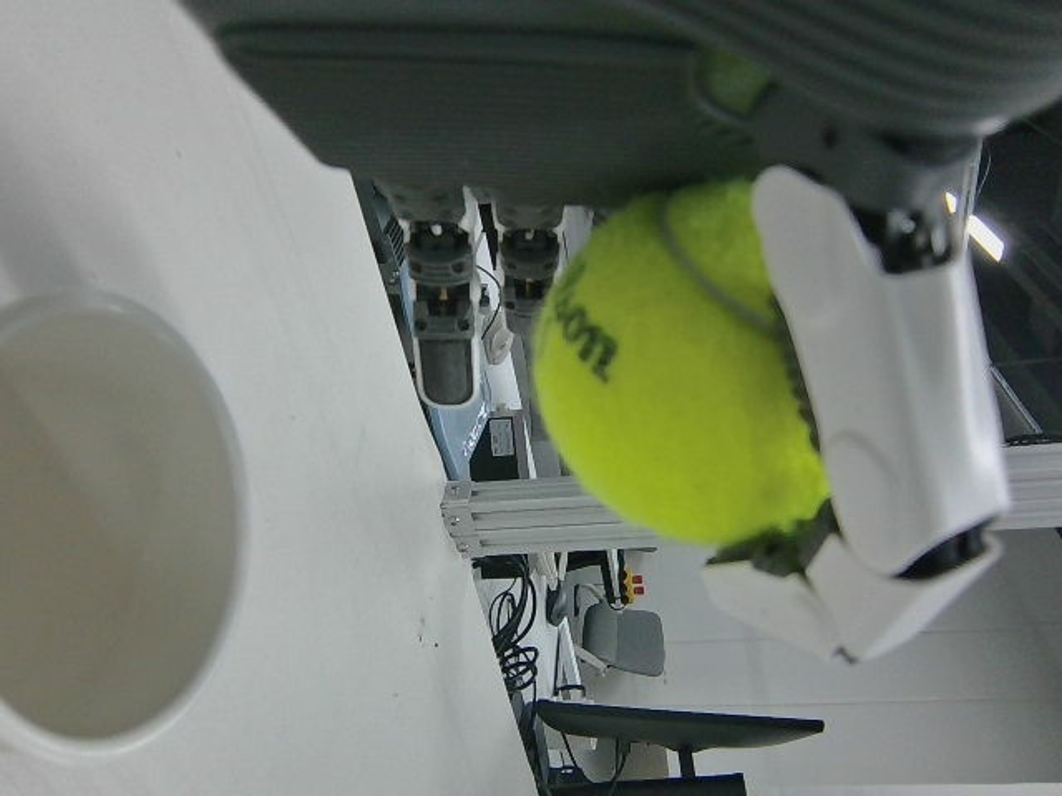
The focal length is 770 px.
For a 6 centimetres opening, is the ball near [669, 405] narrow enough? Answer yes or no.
yes
